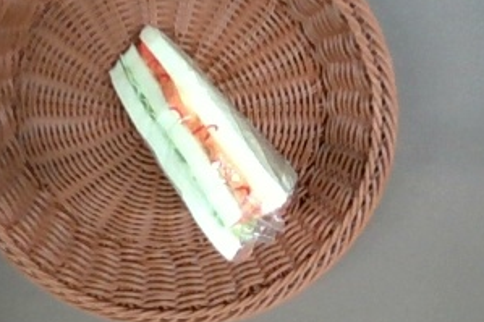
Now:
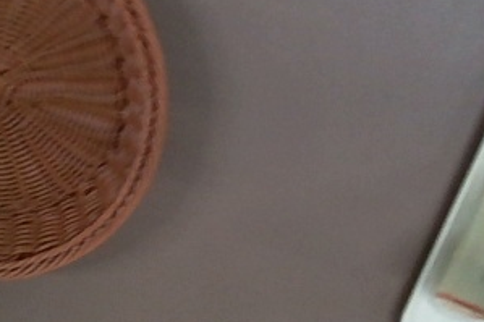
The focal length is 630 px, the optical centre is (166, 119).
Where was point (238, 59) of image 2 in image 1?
[439, 11]
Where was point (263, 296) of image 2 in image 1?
out of view
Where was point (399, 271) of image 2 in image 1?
out of view
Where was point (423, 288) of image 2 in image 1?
out of view
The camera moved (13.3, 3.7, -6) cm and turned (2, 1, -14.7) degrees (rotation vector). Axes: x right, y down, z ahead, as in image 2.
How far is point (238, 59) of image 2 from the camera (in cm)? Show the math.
In image 1: (439, 11)
Lens distortion: small
Corrected for the turn = (439, 11) rotated by (-2, -1, 14.7) degrees = (441, 104)
Disparity in x = 441 - 238 = 203 px
Pixels from centre = 441 - 166 = 275 px
Depth = (focal length * move right - pixels from centre * move ahead) / disparity = (630 * 13.3 - 275 * (-6)) / 203 = (8379 - (-1650)) / 203 = 10029 / 203 = 49.4 cm
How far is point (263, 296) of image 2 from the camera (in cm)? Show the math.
In image 1: out of view, so can't triangulate
Depth by eye: about 53.6 cm
